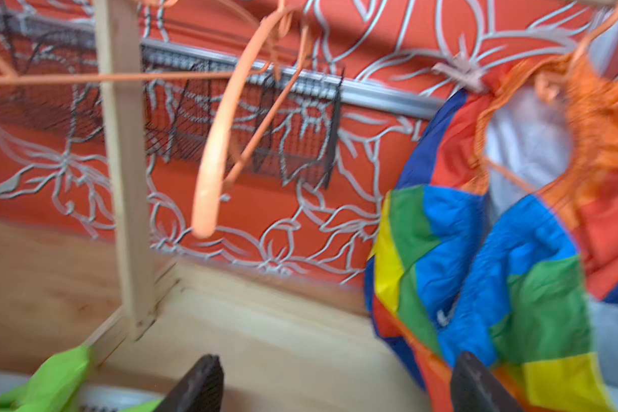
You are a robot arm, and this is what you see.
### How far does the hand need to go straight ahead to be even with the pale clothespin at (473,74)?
364 millimeters

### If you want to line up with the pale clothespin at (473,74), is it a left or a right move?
Right

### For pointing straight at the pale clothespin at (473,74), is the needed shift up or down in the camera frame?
Up

